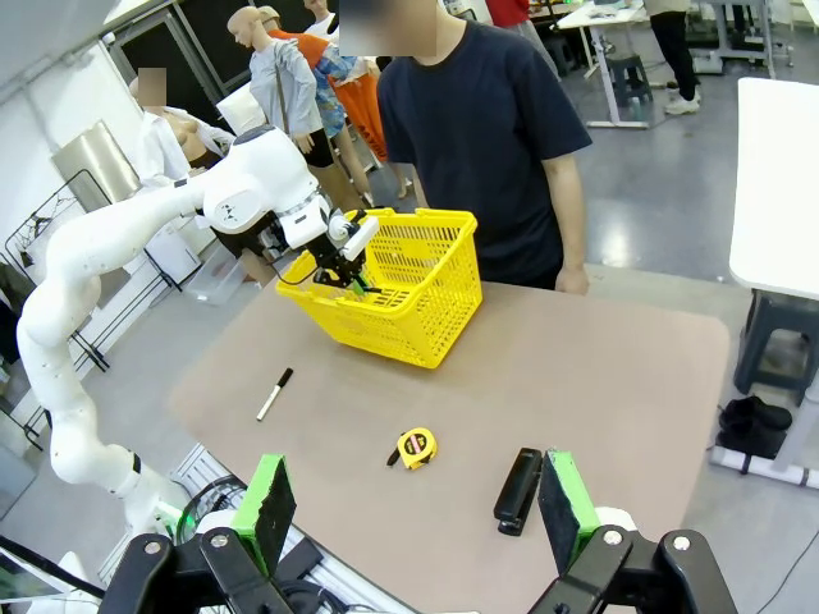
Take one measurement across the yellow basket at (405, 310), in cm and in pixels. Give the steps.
Real size ≈ 27.5 cm
Opposite edges: (363, 348), (401, 214)
Size in the image = sqrt((401 - 363)^2 + (348 - 214)^2) = 139 px
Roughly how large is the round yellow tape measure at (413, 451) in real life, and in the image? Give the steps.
Real size ≈ 6.7 cm
Opposite edges: (406, 466), (426, 429)
Size in the image = sqrt((426 - 406)^2 + (466 - 429)^2) = 42 px
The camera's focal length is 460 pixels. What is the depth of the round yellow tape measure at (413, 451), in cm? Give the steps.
Depth = focal length * real size / size in the image = 460 * 6.7 / 42 = 73.4 cm
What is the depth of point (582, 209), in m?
0.959
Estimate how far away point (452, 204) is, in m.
1.022
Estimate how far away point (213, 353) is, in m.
1.185
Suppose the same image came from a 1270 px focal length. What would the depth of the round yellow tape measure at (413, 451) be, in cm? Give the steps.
Depth = focal length * real size / size in the image = 1270 * 6.7 / 42 = 202.6 cm
